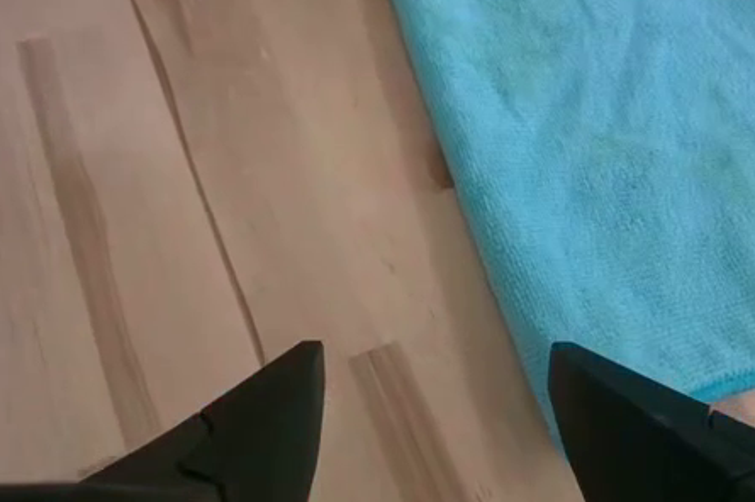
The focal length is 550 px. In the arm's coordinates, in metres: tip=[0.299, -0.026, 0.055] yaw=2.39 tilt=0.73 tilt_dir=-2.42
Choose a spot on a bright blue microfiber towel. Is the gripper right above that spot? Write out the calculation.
Bright blue microfiber towel: pixel (698, 161)
Going straight down, the gripper lands at: (417, 403)
Error right in the picture ≈ 0.109 m
Error up in the picture ≈ 0.093 m
Picture right, in the arm's axes = (cos(yaw), sin(yaw)) = (cos(2.39), sin(2.39)) = (-0.731, 0.683)
Picture up, in the arm's axes = (-sin(yaw), cos(yaw)) = (-0.683, -0.731)
Move = error right · picture right + error up · picture up = 0.109 · (-0.731, 0.683) + 0.093 · (-0.683, -0.731) = (-0.143, 0.006) m
New position = tip + move = (0.299, -0.026) + (-0.143, 0.006) = (0.156, -0.020) m
Distance to move = √((-0.143)² + 0.006²) = 0.143 m
Lined up (within 0.02 m)? 0.143 ≥ 0.02, so no
